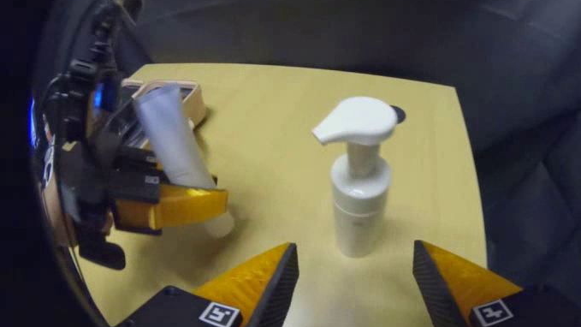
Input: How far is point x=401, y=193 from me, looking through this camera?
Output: Approximately 13.3 inches
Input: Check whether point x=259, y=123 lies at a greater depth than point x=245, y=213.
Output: Yep
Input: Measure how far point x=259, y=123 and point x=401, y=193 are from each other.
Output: Approximately 10.6 inches
